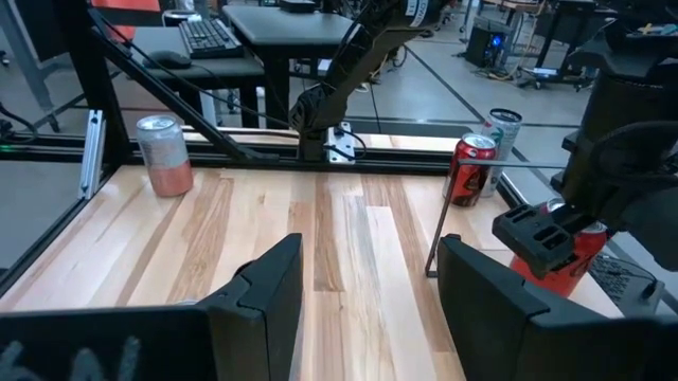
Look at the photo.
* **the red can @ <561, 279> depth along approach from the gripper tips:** 21.5 cm
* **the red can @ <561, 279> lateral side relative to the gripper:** right
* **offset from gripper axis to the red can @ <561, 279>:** right by 22.3 cm / down by 16.2 cm
